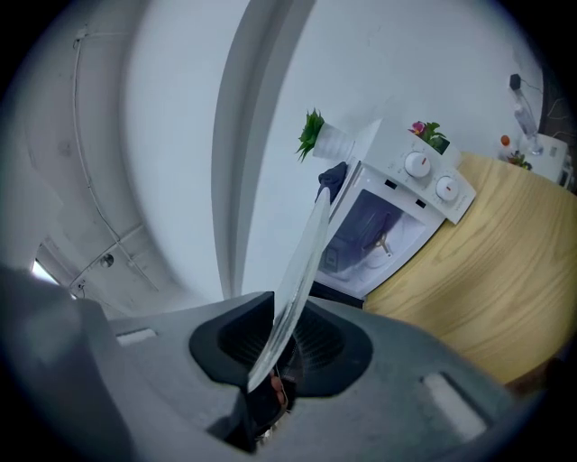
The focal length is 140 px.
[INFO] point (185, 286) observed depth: 2.289 m
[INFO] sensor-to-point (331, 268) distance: 0.481 m
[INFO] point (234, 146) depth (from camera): 0.572 m
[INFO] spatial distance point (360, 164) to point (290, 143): 0.392 m
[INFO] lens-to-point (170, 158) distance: 0.561 m
